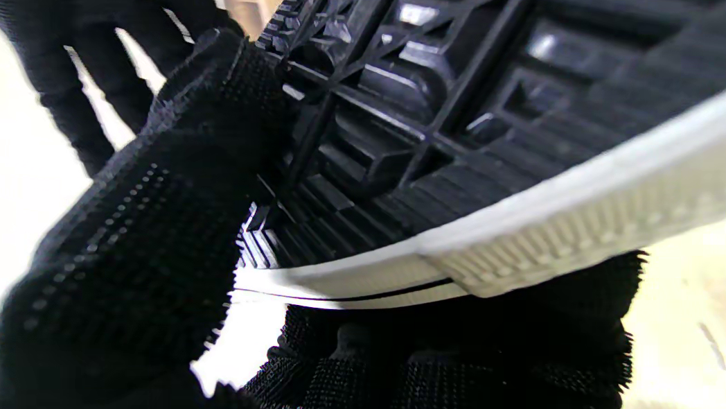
Distance from camera to the surface at x=661, y=349 minus distance to the surface at x=141, y=30: what is it?
1) 1.0 inches
2) 1.4 inches

2)

please estimate depth for the surface at x=710, y=235
1) 6.6 inches
2) 13.7 inches

1)

What distance is the surface at x=598, y=406 from the camera at?
1) 1.9 inches
2) 3.5 inches

2)

Need depth of the surface at x=32, y=129 from the camera.
1) 36.1 inches
2) 19.3 inches
3) 67.6 inches

2)

